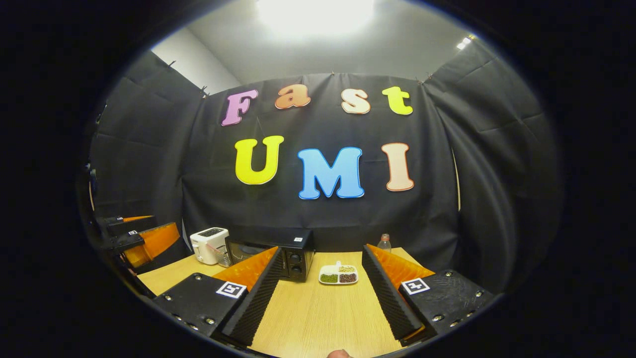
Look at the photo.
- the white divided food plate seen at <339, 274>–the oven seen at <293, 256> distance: 0.216 m
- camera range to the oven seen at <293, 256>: 0.489 m
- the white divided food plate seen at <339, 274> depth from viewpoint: 0.537 m
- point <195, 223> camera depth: 0.801 m
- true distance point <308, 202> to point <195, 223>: 0.802 m
